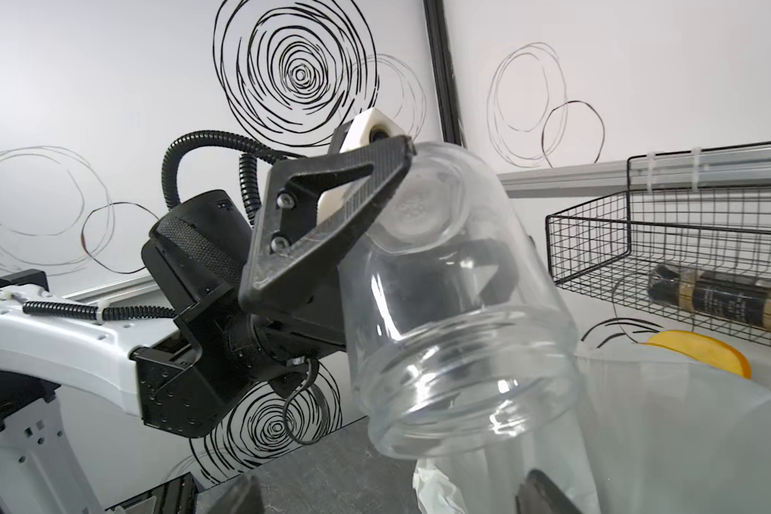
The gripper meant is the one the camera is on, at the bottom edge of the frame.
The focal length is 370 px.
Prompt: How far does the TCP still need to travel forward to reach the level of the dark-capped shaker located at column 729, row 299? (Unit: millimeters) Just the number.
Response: 212

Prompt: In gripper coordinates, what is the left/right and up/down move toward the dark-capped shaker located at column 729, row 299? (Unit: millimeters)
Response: right by 285, then down by 65

